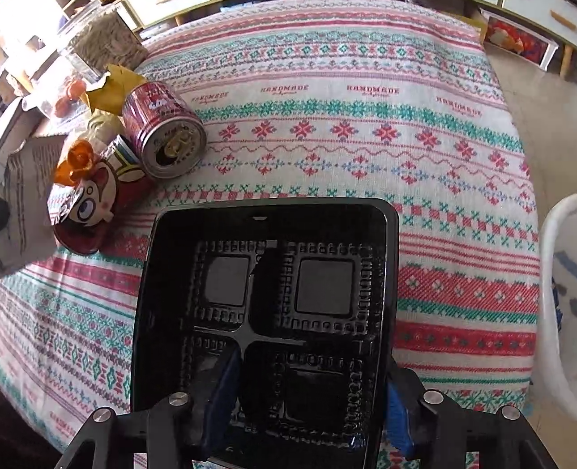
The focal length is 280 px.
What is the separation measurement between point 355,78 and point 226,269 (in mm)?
181

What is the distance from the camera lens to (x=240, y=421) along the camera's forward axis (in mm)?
101

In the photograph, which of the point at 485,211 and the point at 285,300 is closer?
the point at 285,300

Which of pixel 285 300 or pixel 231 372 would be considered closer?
pixel 231 372

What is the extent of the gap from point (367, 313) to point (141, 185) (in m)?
0.17

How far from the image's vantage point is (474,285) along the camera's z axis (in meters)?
0.12

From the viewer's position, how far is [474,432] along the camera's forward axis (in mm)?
50

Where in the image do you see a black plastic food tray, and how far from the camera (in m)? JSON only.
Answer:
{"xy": [269, 318], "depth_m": 0.115}

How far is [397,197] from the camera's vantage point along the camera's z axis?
0.15 metres

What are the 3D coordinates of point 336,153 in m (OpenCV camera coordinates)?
(0.030, -0.053, 0.170)

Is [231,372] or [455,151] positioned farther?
[455,151]

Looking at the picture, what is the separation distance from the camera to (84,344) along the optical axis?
160 millimetres

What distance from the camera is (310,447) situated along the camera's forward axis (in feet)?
0.29

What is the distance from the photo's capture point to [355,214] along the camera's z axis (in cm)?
10.9

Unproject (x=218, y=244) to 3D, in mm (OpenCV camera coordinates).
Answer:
(-35, 4, 137)

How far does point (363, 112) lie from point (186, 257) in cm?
15.1

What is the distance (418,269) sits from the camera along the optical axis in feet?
0.43

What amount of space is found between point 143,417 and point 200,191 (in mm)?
146
